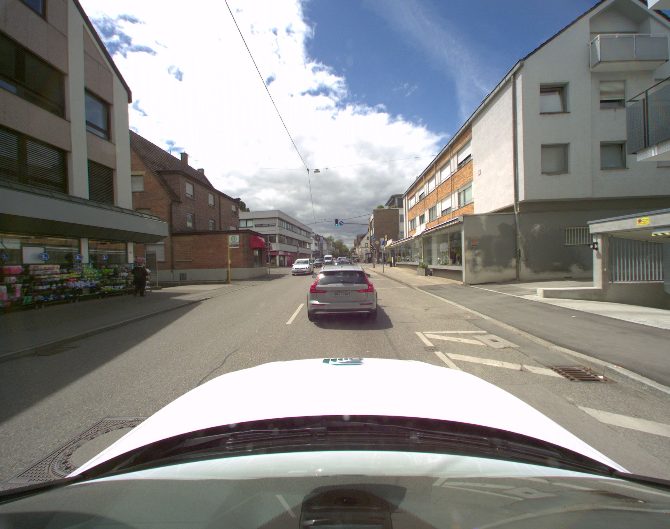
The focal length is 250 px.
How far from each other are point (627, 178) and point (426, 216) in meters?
15.3

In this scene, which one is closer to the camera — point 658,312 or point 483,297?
point 658,312

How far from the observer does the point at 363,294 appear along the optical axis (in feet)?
19.7

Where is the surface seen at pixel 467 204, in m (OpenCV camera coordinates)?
(8.81, -3.97, 17.30)

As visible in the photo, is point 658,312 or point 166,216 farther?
point 166,216

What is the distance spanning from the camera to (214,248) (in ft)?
71.2

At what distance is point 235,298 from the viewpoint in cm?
1117

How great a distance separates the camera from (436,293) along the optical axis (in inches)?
424

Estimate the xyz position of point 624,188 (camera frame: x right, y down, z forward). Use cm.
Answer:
(1314, -341, 1157)

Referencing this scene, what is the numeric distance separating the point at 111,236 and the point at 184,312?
590 cm

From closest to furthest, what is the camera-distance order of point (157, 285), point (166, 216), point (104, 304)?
point (104, 304) < point (157, 285) < point (166, 216)

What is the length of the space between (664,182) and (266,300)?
1875cm

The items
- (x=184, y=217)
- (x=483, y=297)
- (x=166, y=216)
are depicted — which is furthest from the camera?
(x=184, y=217)

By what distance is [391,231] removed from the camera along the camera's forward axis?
50.1m

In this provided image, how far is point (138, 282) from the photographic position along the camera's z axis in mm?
11282

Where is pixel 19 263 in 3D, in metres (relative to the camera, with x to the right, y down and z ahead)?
(-11.33, 0.01, 8.87)

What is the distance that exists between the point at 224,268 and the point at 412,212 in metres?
22.3

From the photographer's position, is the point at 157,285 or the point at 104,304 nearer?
the point at 104,304

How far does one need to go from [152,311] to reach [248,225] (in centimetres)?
5087

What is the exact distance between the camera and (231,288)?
1514 cm

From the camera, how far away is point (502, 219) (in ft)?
39.9

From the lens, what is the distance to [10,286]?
780 centimetres

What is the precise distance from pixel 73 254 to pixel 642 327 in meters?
17.7
